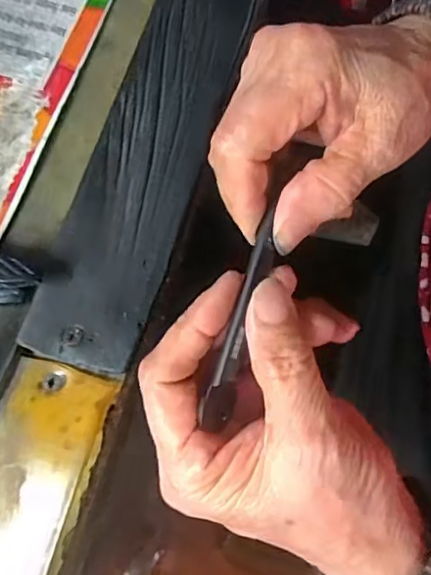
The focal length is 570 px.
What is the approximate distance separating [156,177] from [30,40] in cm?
10.9

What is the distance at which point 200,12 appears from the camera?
0.280 metres

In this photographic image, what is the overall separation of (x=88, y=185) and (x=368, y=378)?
256 mm

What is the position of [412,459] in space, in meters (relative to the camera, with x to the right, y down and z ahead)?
(0.136, 0.115, 0.391)

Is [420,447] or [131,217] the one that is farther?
[420,447]

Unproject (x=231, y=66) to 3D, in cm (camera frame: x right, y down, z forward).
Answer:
(0.8, -11.3, 27.6)

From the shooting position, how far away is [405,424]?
403mm

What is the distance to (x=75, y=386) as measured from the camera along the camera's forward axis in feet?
0.823

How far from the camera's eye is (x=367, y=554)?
202mm

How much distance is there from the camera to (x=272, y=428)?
198 mm

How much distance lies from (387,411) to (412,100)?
0.874ft

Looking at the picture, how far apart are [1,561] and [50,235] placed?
5.10 inches

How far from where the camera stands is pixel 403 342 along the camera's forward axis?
417mm

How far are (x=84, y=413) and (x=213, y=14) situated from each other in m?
0.203

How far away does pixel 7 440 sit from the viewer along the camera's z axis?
0.245 metres

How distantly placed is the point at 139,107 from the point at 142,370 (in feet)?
0.430

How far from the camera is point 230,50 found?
279 millimetres

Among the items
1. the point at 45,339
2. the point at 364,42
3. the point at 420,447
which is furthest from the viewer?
the point at 420,447

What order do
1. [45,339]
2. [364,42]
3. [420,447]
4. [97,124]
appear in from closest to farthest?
[364,42] → [45,339] → [97,124] → [420,447]

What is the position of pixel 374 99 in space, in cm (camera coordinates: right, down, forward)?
(5.8, -6.9, 19.4)

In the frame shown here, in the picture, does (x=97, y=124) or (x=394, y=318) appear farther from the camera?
(x=394, y=318)

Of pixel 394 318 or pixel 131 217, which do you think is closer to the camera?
pixel 131 217

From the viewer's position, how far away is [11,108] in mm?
281
